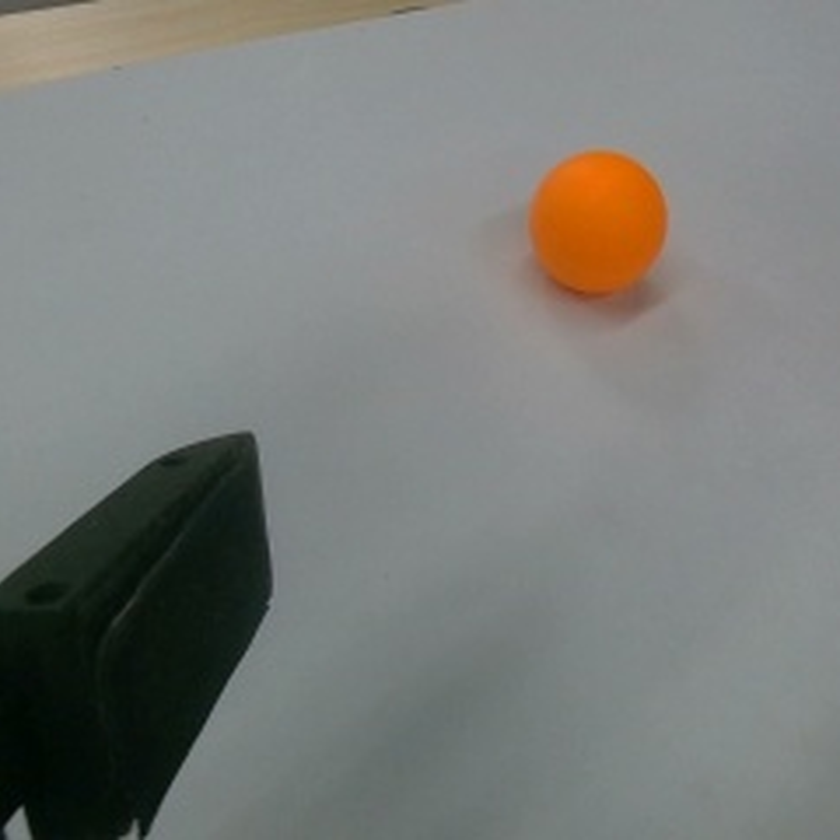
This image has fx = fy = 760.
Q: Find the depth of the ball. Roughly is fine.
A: approx. 8 inches
